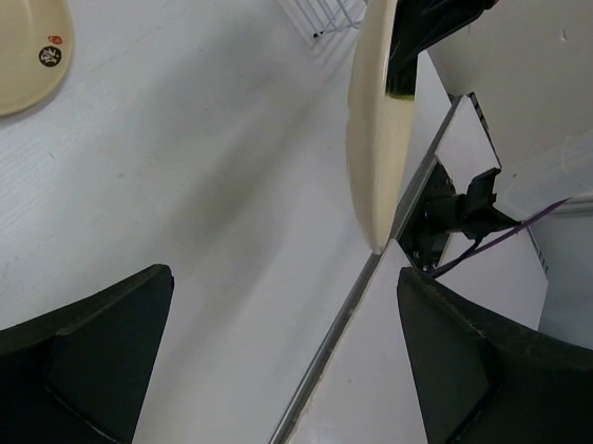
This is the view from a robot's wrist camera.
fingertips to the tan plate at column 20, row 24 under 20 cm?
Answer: nope
